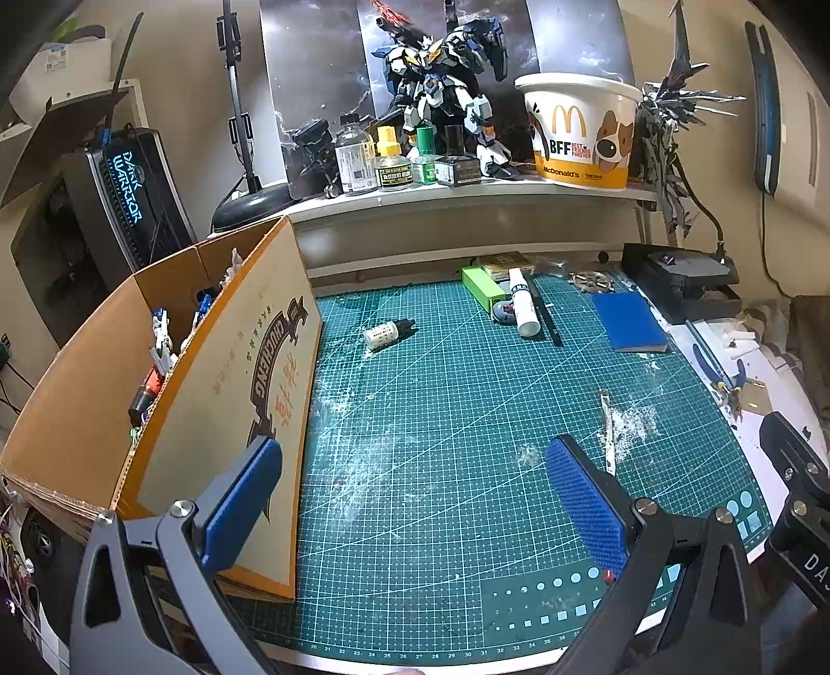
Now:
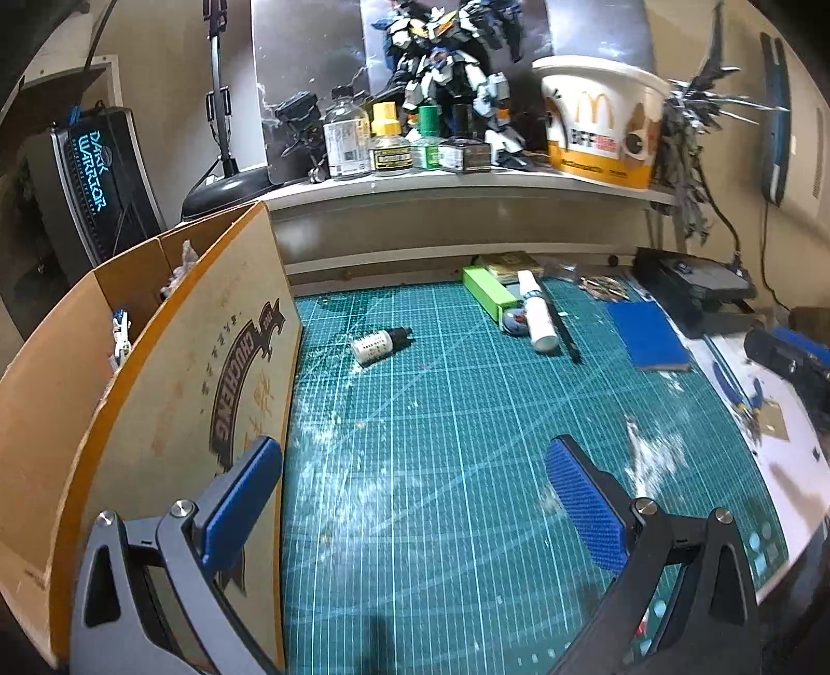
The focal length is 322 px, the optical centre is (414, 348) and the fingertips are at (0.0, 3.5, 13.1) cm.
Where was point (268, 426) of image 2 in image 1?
[294, 395]
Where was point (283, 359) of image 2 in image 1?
[307, 346]
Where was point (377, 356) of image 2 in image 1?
[385, 343]
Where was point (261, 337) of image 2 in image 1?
[289, 325]
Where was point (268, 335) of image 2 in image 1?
[295, 324]
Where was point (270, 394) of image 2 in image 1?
[296, 371]
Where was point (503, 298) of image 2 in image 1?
[494, 292]
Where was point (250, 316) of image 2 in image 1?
[280, 309]
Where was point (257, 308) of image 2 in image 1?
[286, 303]
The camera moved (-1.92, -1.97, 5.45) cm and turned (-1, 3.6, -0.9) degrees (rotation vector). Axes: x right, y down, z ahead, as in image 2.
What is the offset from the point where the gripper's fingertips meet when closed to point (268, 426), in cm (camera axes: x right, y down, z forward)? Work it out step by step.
Same point in image 1: (294, 395)
Lens distortion: too large to triangulate
Depth ≈ 20.9 cm
Right of the camera ≈ -10.5 cm
Down from the camera ≈ 5.5 cm
Offset = (right, down, depth) - fingertips = (-10.5, 5.5, 20.9) - (0.0, 3.5, 13.1) = (-10.5, 2.0, 7.8) cm
Would closing now pinch that exact spot? no
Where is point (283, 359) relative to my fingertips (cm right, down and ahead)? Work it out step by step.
Same point in image 1: (307, 346)
Lens distortion: small
Without the rotation = (307, 346) rotated by (1, -3.6, 0.9) degrees = (284, 338)
Shift in y = 338 - 359 = -21 px
Pixels from centre = 338 - 348 = -10 px
Depth = (focal length × move down - pixels from centre × move ahead) / shift = (322 × (-1.97) - (-10) × 5.45) / (-21) = (-634.34 - (-54.5)) / (-21) = -579.84 / (-21) = 27.6 cm
Right of the camera ≈ -11.9 cm
Down from the camera ≈ 1.0 cm
Offset = (right, down, depth) - fingertips = (-11.9, 1.0, 27.6) - (0.0, 3.5, 13.1) = (-11.9, -2.5, 14.5) cm
Would closing now pinch that exact spot? no
